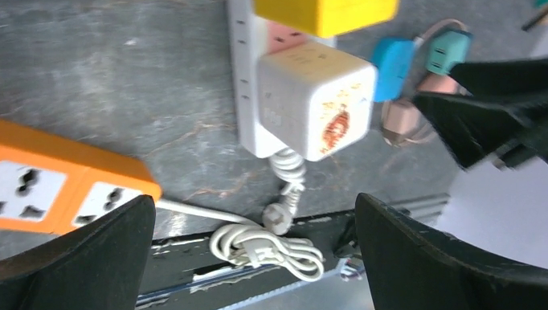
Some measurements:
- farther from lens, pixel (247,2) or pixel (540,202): pixel (540,202)
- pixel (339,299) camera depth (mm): 670
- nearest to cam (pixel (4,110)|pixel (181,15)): pixel (4,110)
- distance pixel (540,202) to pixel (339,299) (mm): 429
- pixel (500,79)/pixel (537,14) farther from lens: pixel (537,14)
